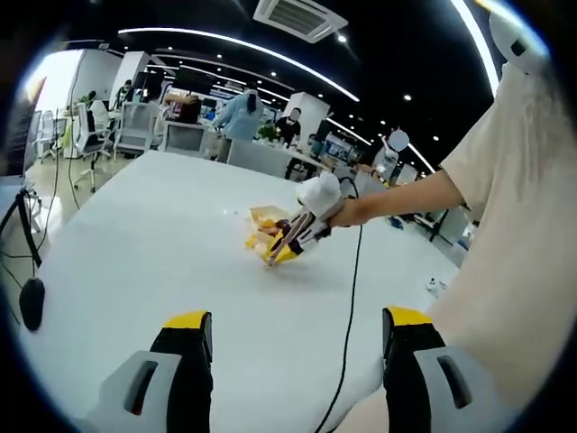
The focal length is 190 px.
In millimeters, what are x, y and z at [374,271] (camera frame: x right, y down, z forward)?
(279, 169, 604)

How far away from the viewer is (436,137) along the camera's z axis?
11.683ft

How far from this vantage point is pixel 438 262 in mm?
1089

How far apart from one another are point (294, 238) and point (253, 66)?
19.077 feet

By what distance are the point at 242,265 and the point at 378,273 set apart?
0.459m

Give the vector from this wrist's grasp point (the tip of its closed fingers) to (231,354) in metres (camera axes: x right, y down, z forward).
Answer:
(-0.087, 0.139, 0.093)

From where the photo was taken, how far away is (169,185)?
56.4cm

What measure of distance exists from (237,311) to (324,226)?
0.716 feet

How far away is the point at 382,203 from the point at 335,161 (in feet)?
17.079

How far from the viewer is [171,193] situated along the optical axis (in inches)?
20.62

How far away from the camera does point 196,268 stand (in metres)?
0.333

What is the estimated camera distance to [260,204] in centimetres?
72.4

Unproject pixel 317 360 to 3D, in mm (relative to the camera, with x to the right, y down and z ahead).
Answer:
(40, 229, 258)

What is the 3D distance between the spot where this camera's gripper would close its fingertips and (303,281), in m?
0.320

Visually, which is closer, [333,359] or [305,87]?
[333,359]

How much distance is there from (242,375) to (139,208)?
1.532 ft

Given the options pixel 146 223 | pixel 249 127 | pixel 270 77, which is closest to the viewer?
pixel 146 223

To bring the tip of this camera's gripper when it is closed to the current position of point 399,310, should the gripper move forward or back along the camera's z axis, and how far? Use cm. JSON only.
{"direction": "back", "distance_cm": 3.1}

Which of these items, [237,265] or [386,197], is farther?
[237,265]

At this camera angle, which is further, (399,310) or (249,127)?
(249,127)

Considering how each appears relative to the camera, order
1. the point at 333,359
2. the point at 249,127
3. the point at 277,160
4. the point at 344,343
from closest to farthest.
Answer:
the point at 333,359
the point at 344,343
the point at 277,160
the point at 249,127

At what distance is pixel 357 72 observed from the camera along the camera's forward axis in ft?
9.378

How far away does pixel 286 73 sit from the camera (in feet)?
13.464

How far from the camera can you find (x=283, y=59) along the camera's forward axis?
109.00 inches

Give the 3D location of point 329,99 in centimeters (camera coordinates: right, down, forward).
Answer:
(109.0, -374.4, 487.2)

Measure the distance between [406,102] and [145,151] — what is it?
4732 millimetres

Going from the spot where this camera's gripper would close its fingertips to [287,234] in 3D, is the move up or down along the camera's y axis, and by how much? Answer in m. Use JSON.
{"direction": "up", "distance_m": 0.026}
